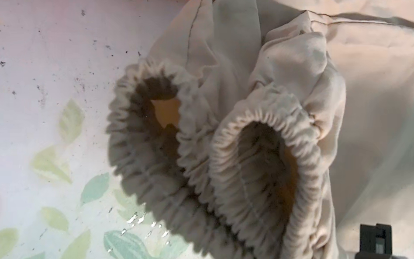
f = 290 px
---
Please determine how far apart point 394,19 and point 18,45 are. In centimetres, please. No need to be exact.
40
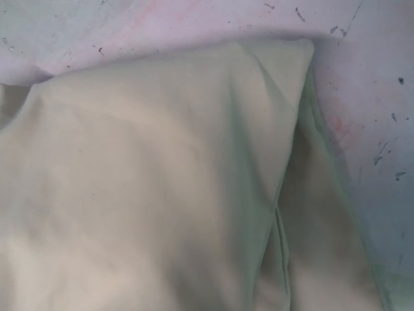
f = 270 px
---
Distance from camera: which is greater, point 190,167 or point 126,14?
point 126,14
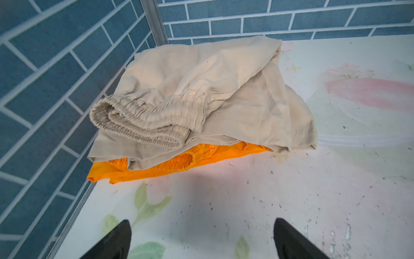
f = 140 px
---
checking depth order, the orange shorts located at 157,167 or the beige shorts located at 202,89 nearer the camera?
beige shorts
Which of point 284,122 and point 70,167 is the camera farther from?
point 70,167
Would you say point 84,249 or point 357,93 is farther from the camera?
point 357,93
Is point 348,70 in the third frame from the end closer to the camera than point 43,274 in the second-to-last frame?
No.
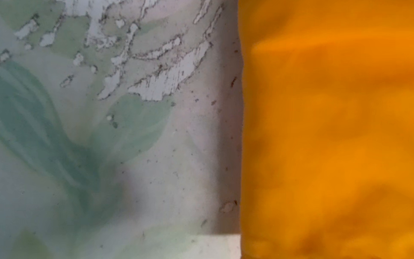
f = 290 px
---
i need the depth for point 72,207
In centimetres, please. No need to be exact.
11
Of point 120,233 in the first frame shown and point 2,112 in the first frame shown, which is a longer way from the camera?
point 120,233 in the first frame shown
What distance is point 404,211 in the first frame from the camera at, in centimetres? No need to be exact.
41
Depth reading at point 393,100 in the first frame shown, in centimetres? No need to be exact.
36
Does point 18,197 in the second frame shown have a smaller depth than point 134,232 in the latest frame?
No.
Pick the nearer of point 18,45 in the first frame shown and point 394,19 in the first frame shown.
point 18,45 in the first frame shown
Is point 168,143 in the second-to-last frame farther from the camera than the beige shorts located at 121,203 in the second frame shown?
Yes.
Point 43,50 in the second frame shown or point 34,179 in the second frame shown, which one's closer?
point 34,179 in the second frame shown
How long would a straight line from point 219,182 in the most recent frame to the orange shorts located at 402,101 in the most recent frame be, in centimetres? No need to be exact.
7
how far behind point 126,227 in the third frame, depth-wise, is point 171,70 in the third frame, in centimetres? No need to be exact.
17
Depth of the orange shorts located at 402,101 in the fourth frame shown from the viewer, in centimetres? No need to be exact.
11
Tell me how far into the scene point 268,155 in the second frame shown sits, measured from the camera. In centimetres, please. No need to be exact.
15
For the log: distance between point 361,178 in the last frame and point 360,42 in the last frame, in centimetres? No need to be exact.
5
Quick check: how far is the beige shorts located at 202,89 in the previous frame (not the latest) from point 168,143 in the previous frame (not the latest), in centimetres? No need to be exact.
7
